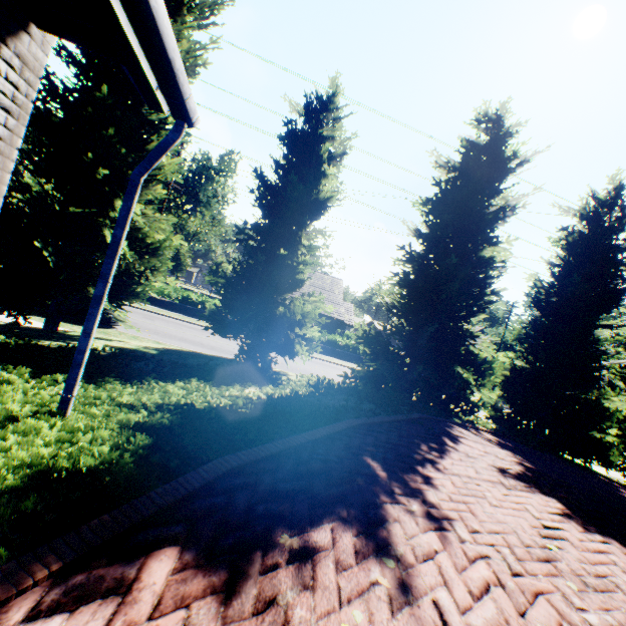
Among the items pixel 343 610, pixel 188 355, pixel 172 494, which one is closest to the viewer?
pixel 343 610

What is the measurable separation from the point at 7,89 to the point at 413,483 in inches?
222

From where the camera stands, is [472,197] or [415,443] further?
[472,197]

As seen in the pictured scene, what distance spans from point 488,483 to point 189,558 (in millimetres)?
4332

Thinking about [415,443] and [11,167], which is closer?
[11,167]

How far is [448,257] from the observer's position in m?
10.8

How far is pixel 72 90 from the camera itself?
26.5ft

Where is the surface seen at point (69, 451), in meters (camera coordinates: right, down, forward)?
(-2.04, 1.16, 2.71)

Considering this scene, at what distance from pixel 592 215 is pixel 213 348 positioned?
56.6 feet

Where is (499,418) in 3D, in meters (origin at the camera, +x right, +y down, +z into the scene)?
(7.04, 4.01, 12.12)

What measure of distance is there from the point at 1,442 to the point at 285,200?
8315mm

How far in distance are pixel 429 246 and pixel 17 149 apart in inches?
417

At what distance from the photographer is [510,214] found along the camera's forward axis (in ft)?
34.6

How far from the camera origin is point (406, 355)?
994 cm

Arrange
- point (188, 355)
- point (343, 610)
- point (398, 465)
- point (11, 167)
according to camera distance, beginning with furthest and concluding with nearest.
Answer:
point (188, 355) > point (398, 465) > point (11, 167) > point (343, 610)

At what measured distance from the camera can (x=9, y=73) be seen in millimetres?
2737

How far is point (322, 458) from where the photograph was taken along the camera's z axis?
375 cm

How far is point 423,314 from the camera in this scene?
10735 mm

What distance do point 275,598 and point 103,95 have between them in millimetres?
9801

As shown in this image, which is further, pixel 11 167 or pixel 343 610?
pixel 11 167

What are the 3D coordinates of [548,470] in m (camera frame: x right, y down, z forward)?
(4.91, 3.28, 6.69)

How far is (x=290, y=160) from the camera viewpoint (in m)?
9.58

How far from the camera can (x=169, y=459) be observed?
9.57 feet
